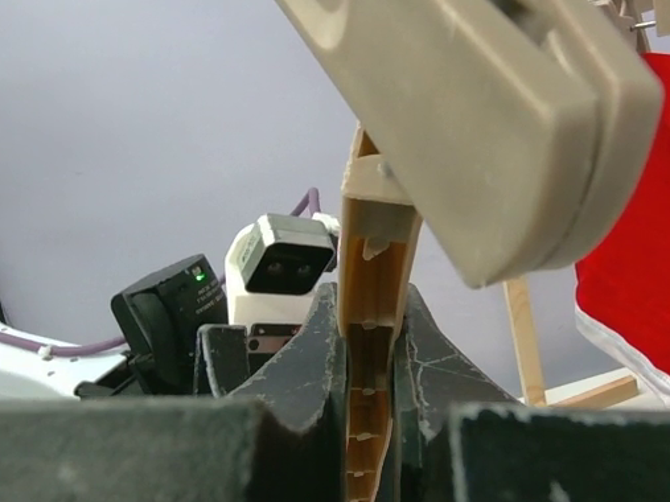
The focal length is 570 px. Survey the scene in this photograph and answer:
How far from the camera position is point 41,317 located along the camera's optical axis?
779 millimetres

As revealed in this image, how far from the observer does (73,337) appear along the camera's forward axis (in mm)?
787

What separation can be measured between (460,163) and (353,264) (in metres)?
0.034

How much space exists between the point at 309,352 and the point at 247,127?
0.648 metres

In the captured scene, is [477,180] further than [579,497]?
Yes

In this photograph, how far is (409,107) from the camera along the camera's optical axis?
71 mm

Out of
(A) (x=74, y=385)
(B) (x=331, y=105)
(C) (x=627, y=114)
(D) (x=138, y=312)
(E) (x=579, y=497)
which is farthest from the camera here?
(B) (x=331, y=105)

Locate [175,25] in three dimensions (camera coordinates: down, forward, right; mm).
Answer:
(-265, 675, -186)

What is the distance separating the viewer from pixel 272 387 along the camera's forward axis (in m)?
0.083

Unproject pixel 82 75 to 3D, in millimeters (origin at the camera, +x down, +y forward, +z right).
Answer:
(-208, 689, -296)

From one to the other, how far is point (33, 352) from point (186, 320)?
0.586 ft

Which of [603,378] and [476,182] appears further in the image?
[603,378]

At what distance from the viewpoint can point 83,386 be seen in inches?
16.59

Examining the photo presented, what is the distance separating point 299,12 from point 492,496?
79mm

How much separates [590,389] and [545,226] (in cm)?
76.6

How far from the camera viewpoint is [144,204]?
0.738 metres

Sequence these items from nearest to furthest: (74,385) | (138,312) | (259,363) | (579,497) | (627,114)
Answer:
1. (579,497)
2. (627,114)
3. (259,363)
4. (138,312)
5. (74,385)

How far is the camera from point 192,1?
26.30 inches

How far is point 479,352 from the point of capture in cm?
82.6

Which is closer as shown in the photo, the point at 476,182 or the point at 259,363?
the point at 476,182

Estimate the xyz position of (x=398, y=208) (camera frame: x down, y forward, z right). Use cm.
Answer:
(-0.7, 8.7, 1.0)

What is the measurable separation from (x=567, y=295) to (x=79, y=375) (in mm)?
638

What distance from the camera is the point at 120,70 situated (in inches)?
27.12
